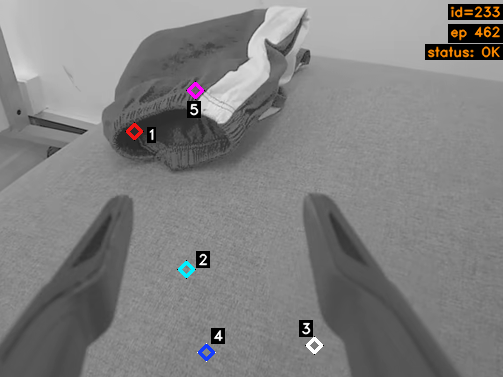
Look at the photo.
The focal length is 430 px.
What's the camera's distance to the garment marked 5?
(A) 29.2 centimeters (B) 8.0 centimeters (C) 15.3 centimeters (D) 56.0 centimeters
A
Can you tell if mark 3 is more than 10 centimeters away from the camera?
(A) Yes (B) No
A
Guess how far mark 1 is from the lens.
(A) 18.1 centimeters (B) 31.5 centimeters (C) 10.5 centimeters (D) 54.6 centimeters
B
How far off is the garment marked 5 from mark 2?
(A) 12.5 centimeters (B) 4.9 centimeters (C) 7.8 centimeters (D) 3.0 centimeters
A
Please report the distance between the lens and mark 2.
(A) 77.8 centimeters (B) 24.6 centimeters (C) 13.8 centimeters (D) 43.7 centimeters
B
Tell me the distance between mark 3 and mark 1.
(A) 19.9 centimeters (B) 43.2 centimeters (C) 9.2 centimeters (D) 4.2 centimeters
A
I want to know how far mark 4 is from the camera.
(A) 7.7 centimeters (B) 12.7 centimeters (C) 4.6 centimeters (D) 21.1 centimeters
D
